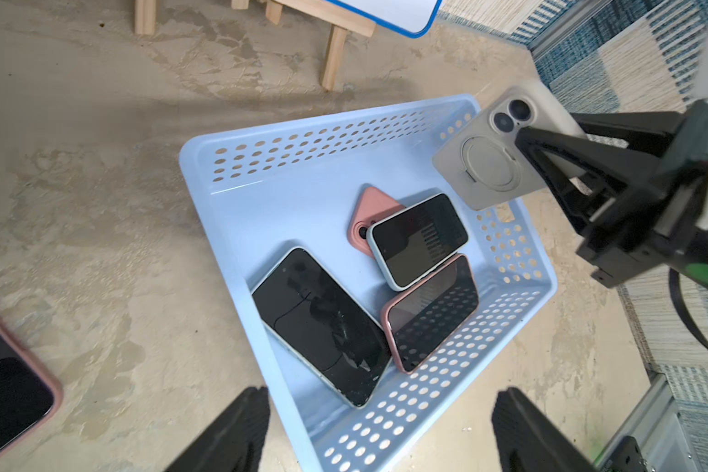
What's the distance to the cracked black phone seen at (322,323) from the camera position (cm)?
28.6 centimeters
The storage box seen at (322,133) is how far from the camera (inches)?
11.0 inches
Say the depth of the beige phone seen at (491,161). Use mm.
263 millimeters
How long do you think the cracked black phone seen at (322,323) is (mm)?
142 millimeters
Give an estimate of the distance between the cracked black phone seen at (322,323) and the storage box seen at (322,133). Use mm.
164 millimeters
